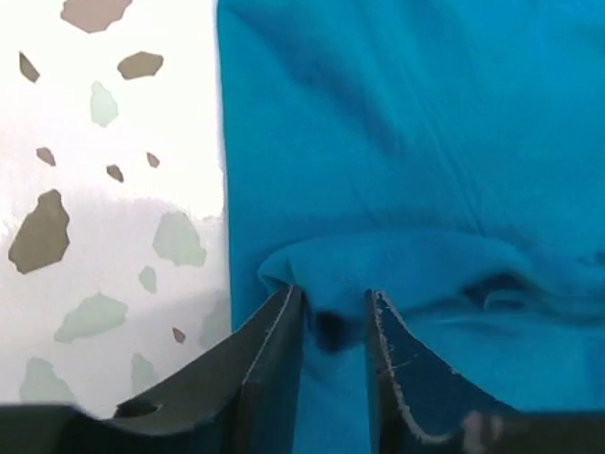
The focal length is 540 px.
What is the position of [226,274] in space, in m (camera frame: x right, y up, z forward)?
(-0.025, -0.015, 0.184)

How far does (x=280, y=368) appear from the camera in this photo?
3.58 inches

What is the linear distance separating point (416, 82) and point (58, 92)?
119 millimetres

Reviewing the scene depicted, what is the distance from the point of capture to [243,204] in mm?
183

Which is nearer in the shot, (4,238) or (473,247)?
(4,238)

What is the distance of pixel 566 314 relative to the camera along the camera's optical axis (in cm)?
20.8

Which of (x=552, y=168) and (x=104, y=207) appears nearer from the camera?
(x=104, y=207)

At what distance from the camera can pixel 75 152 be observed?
0.563 feet

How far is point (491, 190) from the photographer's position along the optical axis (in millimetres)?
200

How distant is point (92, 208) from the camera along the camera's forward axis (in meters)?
0.173

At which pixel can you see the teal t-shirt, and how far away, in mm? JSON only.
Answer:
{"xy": [464, 81], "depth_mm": 201}

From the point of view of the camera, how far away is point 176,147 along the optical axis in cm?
17.9

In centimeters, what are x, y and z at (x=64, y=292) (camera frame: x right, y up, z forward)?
(-7.1, -1.9, 17.1)

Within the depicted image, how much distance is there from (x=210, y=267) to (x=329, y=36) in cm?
8.7

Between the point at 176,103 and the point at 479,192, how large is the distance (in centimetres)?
11.2

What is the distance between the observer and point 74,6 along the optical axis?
17.1cm

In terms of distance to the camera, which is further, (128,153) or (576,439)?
(128,153)

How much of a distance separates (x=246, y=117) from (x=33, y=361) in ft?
0.322
